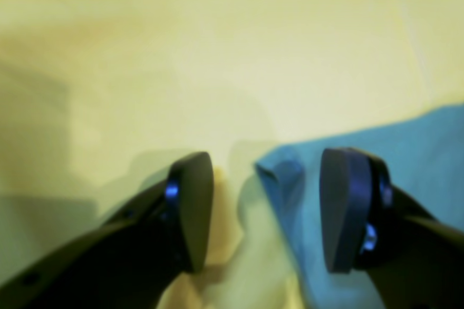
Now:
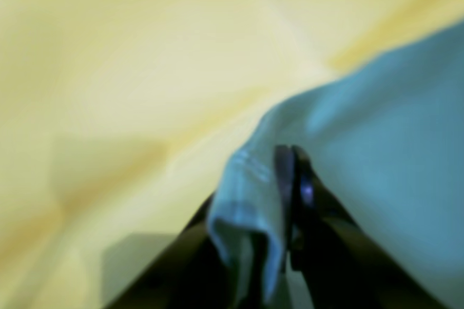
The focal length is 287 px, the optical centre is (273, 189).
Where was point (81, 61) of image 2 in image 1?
out of view
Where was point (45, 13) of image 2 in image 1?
out of view
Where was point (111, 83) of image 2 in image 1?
out of view
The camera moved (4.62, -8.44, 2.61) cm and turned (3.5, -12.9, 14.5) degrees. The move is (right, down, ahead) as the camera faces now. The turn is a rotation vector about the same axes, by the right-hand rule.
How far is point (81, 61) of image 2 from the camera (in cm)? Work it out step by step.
In image 1: out of view, so can't triangulate
Depth by eye ≈ 12.7 cm
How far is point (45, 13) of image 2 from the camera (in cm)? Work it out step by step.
In image 1: out of view, so can't triangulate
Depth by eye ≈ 12.8 cm
